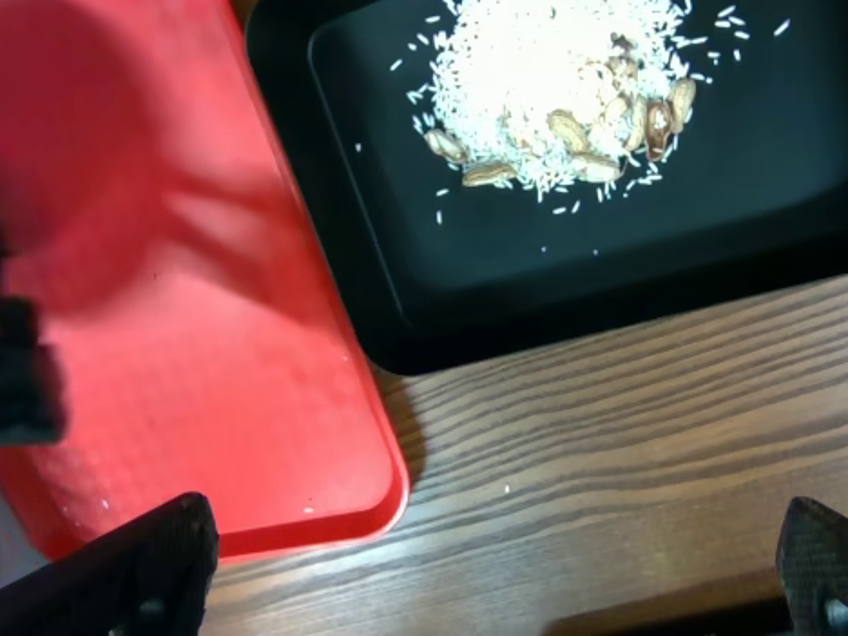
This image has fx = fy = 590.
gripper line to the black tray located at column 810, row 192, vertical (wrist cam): up 0.7 cm
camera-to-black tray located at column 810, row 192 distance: 27.1 cm
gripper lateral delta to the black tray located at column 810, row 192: right 14.4 cm
